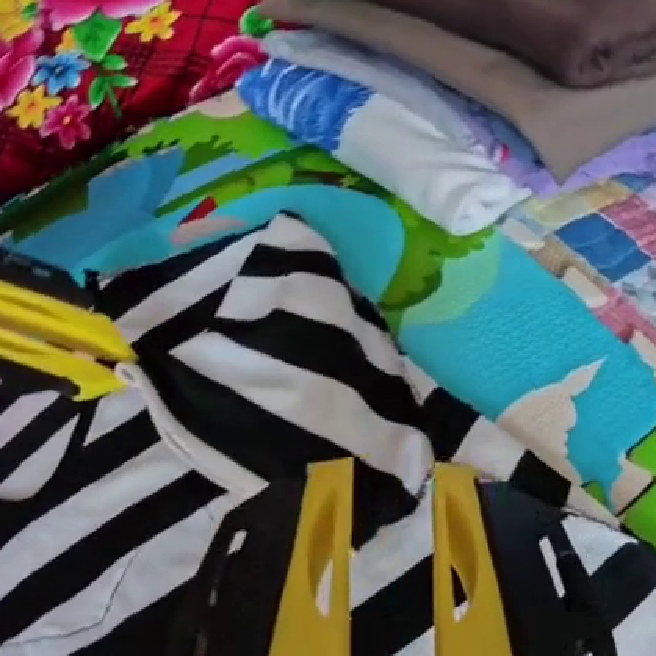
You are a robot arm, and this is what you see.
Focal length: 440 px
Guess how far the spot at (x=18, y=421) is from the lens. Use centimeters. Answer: 37.2
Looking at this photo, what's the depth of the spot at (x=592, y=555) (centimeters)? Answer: 22.5
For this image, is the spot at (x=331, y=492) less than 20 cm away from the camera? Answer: yes
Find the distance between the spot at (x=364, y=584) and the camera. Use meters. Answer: 0.238
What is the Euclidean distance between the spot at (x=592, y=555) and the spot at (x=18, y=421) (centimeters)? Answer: 50.1
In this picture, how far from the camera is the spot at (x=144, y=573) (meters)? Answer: 0.264
